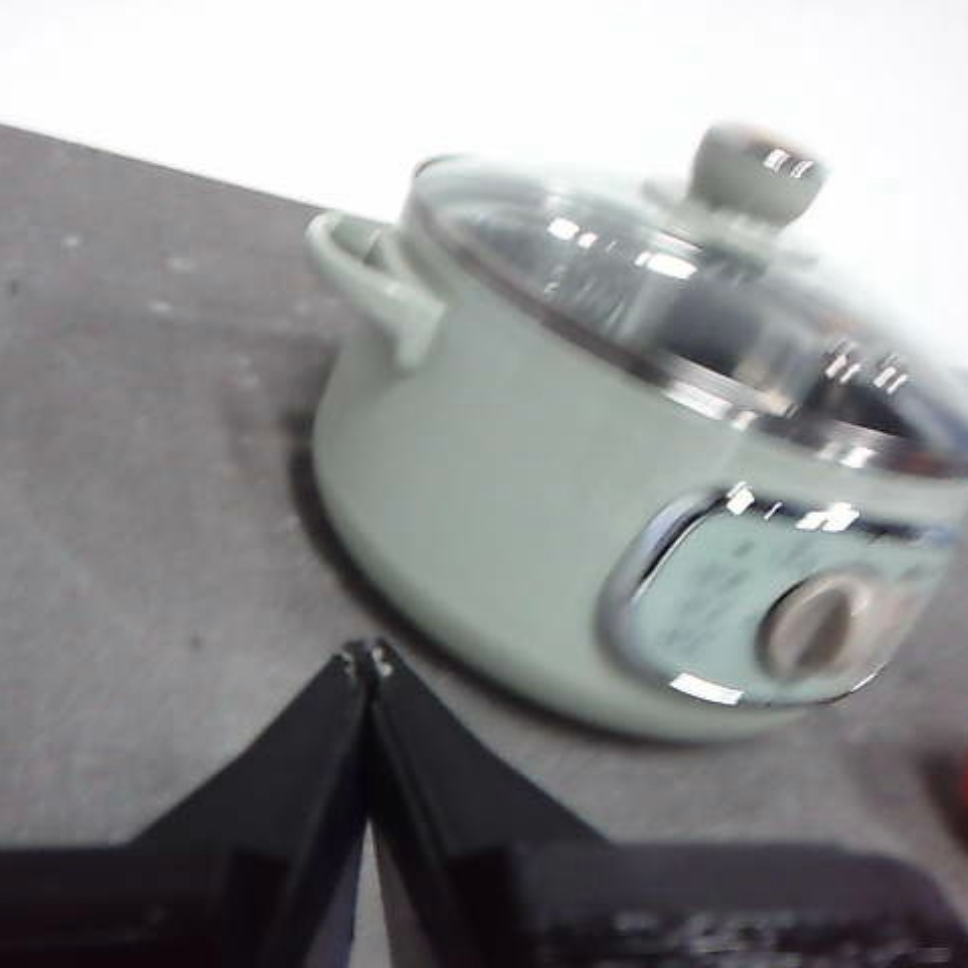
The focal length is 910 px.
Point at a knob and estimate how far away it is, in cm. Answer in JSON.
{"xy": [757, 176], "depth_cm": 32.3}
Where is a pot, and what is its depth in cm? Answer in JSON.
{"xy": [636, 454], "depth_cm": 26.8}
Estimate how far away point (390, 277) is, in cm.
32.1
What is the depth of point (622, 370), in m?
0.263
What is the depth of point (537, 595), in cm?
29.6
